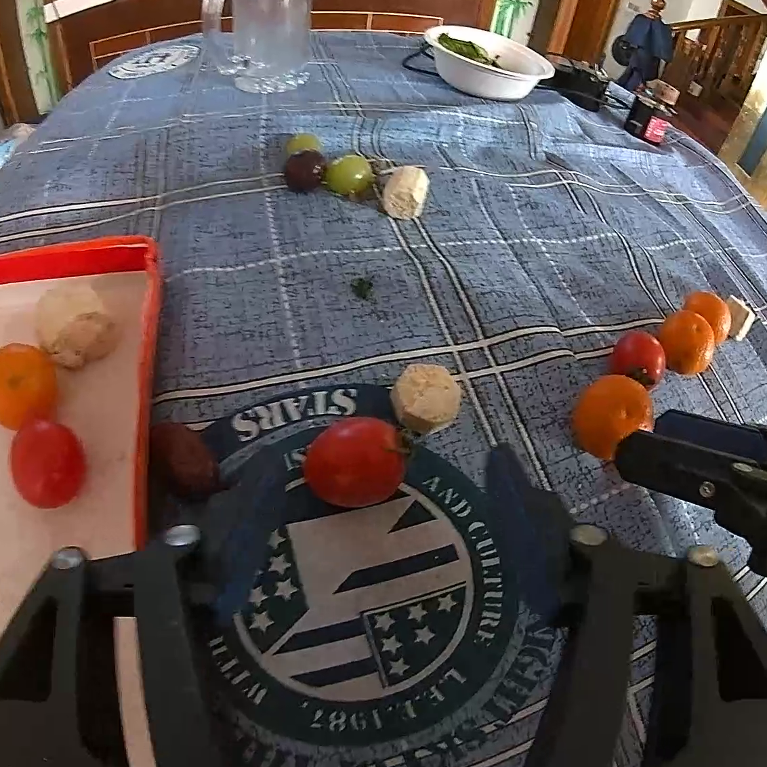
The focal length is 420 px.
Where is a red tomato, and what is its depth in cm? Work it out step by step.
Position in the image: (354, 464)
Opposite edges: (305, 457), (406, 467)
Size in the image = √((406 − 305)² + (467 − 457)²) = 101 px
Real size ≈ 3.3 cm
Depth = focal length × real size ÷ size in the image = 420 × 3.3 ÷ 101 = 13.7 cm
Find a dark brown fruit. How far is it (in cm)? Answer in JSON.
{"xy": [181, 458], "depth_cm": 12.7}
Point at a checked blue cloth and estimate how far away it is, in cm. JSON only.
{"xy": [557, 235], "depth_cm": 25.2}
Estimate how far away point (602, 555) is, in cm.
6.7
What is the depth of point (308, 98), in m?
0.342
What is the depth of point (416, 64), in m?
0.445
